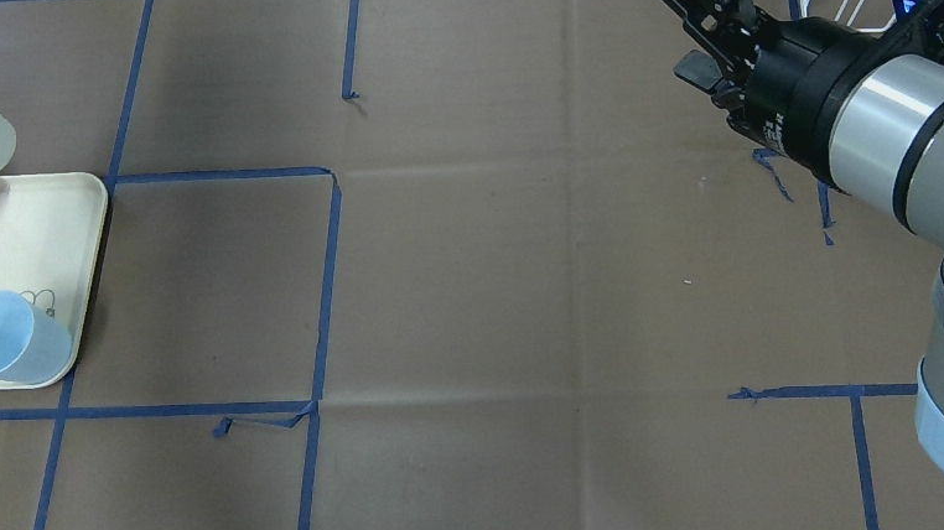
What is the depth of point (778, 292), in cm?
81.8
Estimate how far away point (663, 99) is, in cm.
90.7
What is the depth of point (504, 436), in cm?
77.5
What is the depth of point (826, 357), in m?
0.791
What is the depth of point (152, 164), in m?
0.909
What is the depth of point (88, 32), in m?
0.988
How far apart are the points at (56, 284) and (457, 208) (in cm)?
40.3
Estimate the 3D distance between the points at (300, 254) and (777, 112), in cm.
57.0
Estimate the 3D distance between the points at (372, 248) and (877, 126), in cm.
58.1
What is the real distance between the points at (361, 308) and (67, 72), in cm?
45.2
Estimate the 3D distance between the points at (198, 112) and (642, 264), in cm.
50.6
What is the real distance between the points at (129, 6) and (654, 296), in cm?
68.3
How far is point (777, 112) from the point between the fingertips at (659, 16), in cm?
14.5
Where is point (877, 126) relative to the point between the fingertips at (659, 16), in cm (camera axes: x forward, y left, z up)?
-16.4, -7.9, -8.0
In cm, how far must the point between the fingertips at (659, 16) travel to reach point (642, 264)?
33.6
